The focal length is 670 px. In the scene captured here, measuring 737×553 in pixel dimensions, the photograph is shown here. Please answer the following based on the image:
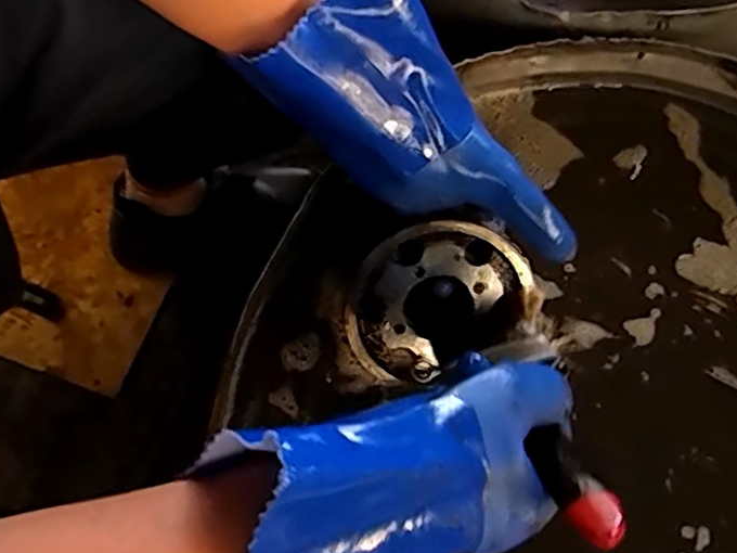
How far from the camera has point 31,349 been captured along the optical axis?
0.790 m

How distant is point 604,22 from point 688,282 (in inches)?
8.40

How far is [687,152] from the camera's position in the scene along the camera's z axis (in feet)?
1.836

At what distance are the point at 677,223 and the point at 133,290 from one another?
0.615 meters

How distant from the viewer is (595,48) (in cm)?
52.8

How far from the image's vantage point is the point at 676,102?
0.574 metres

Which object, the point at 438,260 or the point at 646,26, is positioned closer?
the point at 438,260

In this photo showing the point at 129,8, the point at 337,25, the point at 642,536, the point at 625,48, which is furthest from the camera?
the point at 625,48

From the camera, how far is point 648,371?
1.597 feet

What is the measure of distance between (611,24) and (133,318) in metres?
0.613

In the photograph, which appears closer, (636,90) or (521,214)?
(521,214)

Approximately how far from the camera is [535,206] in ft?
1.338

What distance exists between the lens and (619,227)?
0.529m

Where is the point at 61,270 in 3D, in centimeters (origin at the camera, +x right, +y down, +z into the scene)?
(-38.3, -0.7, 83.0)

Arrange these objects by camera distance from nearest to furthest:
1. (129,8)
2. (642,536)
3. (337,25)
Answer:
(337,25) < (129,8) < (642,536)

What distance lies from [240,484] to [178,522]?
0.091 ft

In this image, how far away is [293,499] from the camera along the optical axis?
0.837 ft

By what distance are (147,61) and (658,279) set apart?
39.8 centimetres

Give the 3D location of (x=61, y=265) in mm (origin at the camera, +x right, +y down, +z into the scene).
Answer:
(-383, -14, 831)

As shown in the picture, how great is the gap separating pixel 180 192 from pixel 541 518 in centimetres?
54.7

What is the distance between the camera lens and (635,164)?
0.551 meters

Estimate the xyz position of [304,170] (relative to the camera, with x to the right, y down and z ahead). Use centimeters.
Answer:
(-8.3, -13.6, 86.1)
